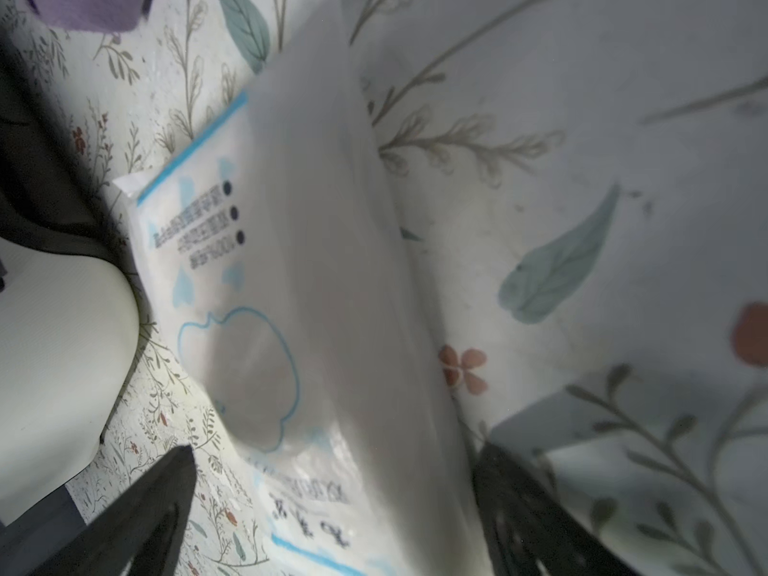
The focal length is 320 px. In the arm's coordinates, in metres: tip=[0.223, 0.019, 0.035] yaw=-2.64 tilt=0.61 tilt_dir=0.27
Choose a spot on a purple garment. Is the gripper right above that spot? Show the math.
Purple garment: at (89, 20)
Spot straight below the gripper: (374, 411)
Offset right in the image ≈ -0.097 m
Offset up in the image ≈ 0.120 m
Image right, in the arm's axes = (cos(yaw), sin(yaw)) = (cos(-2.64), sin(-2.64)) = (-0.877, -0.481)
Image up, in the arm's axes = (-sin(yaw), cos(yaw)) = (0.481, -0.877)
Move = offset right · image right + offset up · image up = -0.097 · (-0.877, -0.481) + 0.120 · (0.481, -0.877) = (0.143, -0.059) m
New position = tip + move = (0.223, 0.019) + (0.143, -0.059) = (0.366, -0.040) m
Distance to move = √(0.143² + (-0.059)²) = 0.155 m
Lined up (within 0.02 m)? 0.155 ≥ 0.02, so no
